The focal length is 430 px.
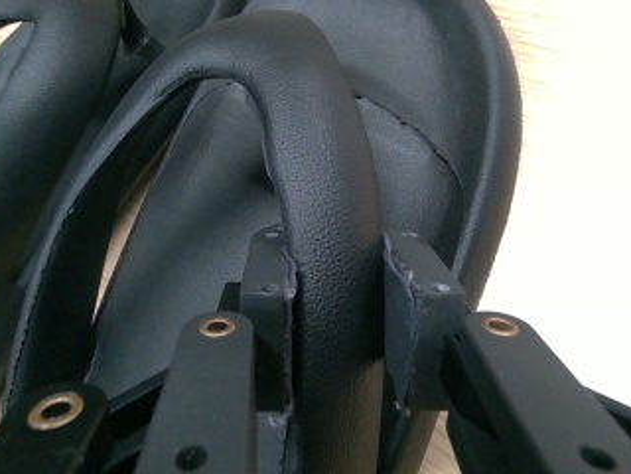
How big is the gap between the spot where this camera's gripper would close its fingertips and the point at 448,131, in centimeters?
5.7

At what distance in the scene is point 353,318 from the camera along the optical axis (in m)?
0.083

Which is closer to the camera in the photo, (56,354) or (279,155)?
(279,155)

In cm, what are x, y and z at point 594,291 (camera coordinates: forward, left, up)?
(12.2, -7.7, -1.5)

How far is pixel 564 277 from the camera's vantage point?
125 mm

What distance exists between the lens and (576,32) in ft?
0.481

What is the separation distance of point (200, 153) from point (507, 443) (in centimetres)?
14.8

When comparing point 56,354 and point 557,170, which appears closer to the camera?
point 557,170

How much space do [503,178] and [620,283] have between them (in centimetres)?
4.2

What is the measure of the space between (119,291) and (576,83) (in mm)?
181

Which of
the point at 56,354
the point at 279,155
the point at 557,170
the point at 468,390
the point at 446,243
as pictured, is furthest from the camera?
the point at 56,354

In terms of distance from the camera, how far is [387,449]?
0.094m

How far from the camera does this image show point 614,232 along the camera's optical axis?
125mm

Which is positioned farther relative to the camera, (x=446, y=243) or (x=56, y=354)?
(x=56, y=354)

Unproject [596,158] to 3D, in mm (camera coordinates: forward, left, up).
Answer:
(133, -85, 24)

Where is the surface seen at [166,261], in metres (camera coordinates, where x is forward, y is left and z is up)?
(0.164, 0.058, -0.010)

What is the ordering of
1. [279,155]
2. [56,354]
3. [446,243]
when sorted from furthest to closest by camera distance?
1. [56,354]
2. [446,243]
3. [279,155]

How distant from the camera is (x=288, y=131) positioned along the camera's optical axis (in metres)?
0.088

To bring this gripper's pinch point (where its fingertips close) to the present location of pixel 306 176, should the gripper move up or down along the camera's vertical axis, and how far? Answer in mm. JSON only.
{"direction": "up", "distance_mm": 18}

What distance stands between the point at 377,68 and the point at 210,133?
70 millimetres

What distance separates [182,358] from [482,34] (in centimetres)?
12.5

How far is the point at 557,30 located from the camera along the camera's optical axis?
0.149m

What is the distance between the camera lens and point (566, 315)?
12.2 cm

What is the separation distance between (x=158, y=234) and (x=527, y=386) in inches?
5.69

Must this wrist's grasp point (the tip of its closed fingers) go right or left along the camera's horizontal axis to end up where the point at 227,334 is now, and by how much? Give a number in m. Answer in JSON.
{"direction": "left", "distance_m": 0.018}

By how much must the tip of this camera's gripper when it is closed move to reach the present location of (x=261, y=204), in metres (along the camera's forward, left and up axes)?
(0.041, 0.024, 0.018)

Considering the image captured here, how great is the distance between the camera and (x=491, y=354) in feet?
0.211
